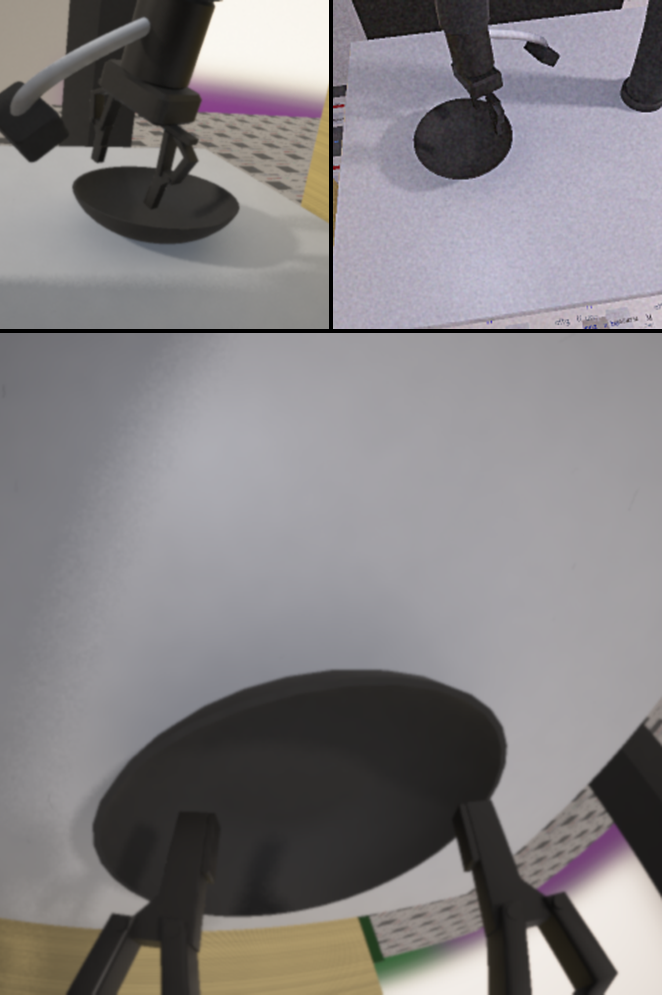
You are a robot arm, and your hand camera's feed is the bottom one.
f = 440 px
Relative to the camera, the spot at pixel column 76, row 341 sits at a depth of 7.6 cm.
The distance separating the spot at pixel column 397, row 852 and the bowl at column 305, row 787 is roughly 7.5 cm.
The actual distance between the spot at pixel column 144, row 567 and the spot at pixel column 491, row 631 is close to 14.2 cm.
